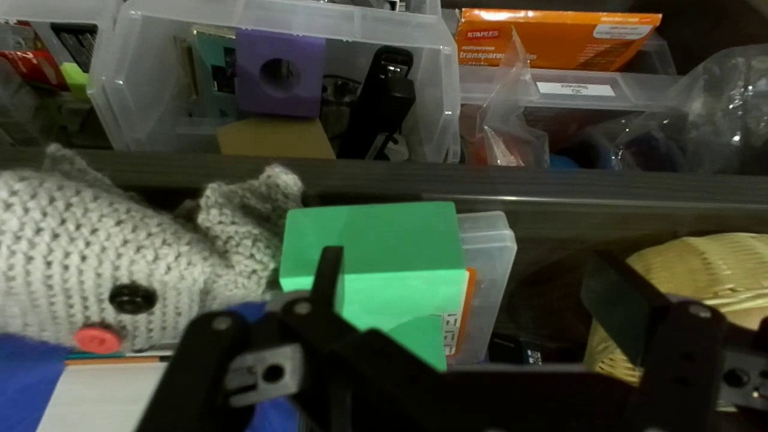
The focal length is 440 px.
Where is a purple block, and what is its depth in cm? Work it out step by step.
Pixel: (280, 104)
Edges: (237, 70), (322, 77)
Span in the image = sqrt((322 - 237)^2 + (77 - 70)^2) = 85 px
Physical span ≈ 7.4 cm
Distance = focal length * physical span / span in the image = 440 * 7.4 / 85 = 38.3 cm
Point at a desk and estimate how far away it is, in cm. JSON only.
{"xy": [600, 180], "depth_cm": 24.8}
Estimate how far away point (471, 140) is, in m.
0.42
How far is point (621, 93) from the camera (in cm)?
44.8
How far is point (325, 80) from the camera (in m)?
0.46
